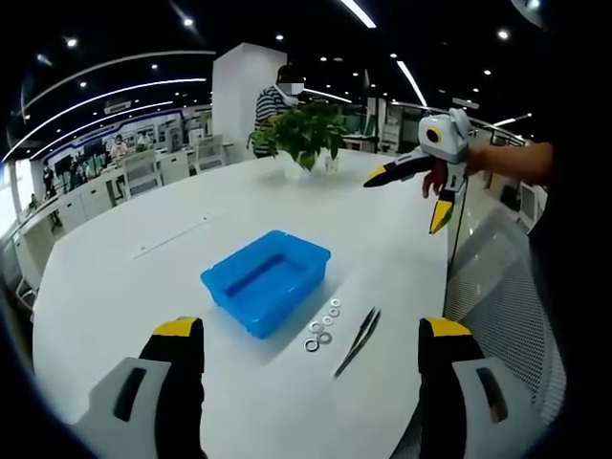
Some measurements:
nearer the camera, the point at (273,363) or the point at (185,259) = point at (273,363)
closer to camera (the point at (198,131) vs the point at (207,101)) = point at (198,131)
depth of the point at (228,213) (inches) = 21.5
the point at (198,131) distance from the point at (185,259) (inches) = 136.8
